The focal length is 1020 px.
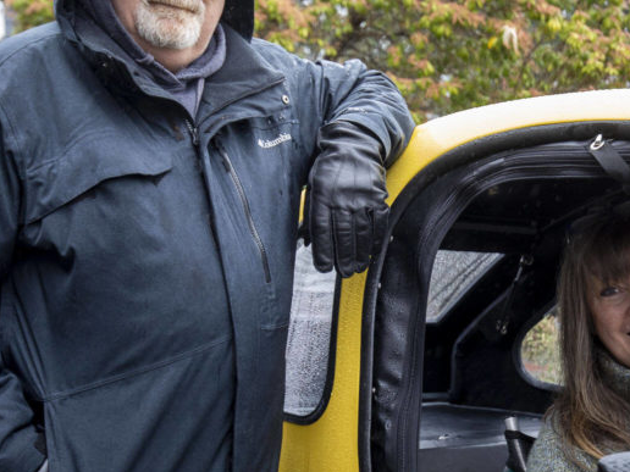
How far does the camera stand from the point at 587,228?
2.36 meters

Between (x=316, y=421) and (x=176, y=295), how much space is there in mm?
480

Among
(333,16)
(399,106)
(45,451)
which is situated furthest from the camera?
(333,16)

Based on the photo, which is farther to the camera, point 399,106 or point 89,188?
point 399,106

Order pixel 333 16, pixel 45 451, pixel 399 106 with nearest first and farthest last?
pixel 45 451 → pixel 399 106 → pixel 333 16

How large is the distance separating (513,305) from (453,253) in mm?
303

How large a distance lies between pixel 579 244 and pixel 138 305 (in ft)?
3.55

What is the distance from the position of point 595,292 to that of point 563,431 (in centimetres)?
35

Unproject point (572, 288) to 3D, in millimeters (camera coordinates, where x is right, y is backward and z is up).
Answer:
(599, -2342, -122)

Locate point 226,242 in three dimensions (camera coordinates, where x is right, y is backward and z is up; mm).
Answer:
(-163, -1891, -11)

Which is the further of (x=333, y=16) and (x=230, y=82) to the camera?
(x=333, y=16)

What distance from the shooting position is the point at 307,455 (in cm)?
215

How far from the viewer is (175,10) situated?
6.65ft

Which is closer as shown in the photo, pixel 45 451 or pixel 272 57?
pixel 45 451

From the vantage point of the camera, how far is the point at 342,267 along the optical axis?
1.97 meters

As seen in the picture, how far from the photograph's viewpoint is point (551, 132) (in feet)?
6.10

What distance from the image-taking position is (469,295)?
10.2 feet

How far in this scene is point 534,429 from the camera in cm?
295

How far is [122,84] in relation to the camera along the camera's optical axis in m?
1.94

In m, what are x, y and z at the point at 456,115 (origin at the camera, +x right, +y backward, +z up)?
(0.30, -2.16, 0.26)

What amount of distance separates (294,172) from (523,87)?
19.0 feet

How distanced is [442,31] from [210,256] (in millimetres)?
5530

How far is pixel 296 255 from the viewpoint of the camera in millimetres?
2351
